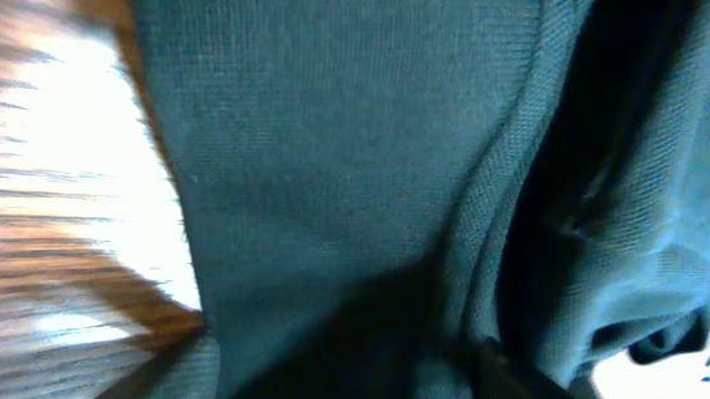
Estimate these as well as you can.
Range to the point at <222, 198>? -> It's 7.7 cm away.
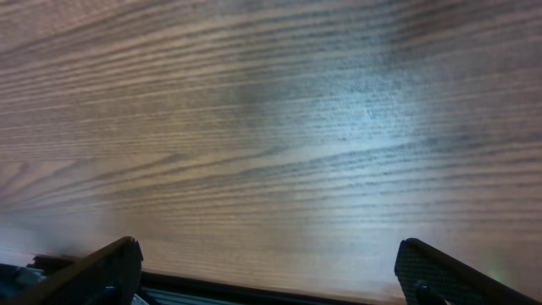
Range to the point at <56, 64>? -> It's 16.6 cm away.
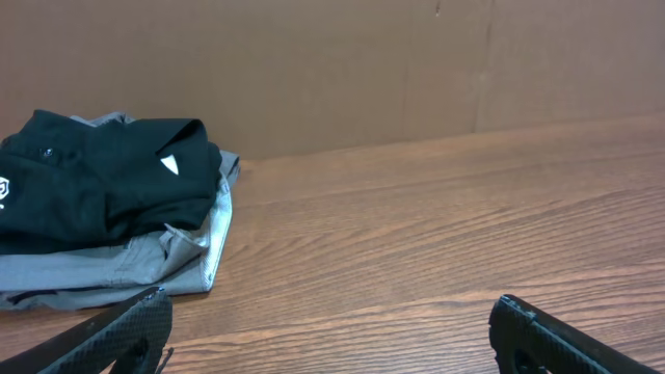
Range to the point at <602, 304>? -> It's 29.2 cm away.
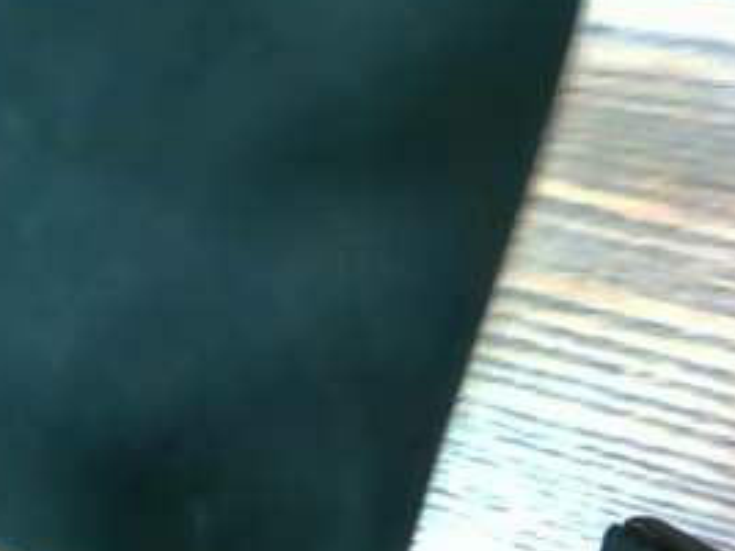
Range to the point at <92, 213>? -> It's 16.7 cm away.
